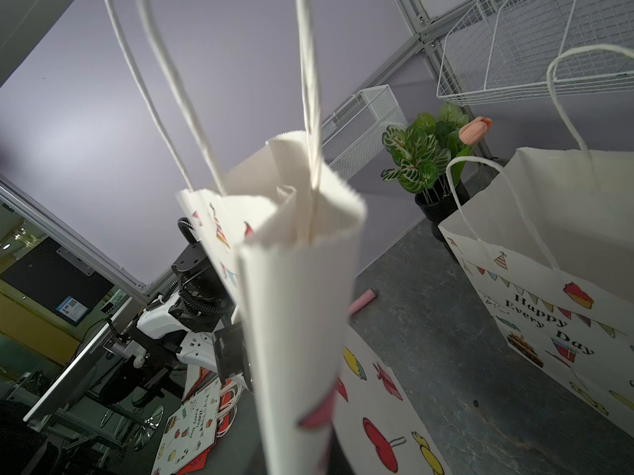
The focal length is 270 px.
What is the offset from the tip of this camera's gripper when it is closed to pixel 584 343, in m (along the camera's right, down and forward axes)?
(0.261, 0.046, 0.183)

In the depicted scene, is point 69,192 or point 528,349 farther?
point 69,192

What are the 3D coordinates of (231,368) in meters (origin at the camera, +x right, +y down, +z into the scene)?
(-0.084, 0.118, 0.255)

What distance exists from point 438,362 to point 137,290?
78.7 centimetres

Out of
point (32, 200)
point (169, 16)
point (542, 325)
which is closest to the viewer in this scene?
point (542, 325)

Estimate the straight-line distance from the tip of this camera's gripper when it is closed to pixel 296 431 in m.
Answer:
0.047

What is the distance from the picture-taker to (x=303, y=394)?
0.051m

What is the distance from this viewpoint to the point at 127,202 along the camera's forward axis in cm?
67.3

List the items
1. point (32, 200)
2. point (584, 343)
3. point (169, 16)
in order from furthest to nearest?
1. point (32, 200)
2. point (169, 16)
3. point (584, 343)

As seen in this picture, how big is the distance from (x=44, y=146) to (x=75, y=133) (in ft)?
0.262

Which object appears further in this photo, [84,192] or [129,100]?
[84,192]

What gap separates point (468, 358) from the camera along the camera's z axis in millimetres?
499

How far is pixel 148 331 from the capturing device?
0.466 meters

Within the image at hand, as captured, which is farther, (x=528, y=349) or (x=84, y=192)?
(x=84, y=192)

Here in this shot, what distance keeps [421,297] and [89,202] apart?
2.845 feet

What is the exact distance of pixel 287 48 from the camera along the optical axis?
25.04 inches

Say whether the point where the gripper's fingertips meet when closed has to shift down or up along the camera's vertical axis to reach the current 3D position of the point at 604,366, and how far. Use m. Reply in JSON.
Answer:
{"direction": "down", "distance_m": 0.067}

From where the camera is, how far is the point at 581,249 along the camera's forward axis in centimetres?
37.7

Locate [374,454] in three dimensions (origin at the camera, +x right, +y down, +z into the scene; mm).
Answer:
(16, 58, 79)

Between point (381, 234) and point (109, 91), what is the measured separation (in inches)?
31.27

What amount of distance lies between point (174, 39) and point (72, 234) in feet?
1.768

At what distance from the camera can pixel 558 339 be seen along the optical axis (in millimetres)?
311

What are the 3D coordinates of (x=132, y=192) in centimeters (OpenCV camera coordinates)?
(-49.3, -11.1, 66.8)

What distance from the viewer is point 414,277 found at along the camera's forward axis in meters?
0.694

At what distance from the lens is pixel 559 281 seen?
248 millimetres

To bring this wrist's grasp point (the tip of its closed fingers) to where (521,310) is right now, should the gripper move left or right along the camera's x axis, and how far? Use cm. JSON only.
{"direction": "right", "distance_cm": 24.2}

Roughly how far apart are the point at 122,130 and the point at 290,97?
0.426 m
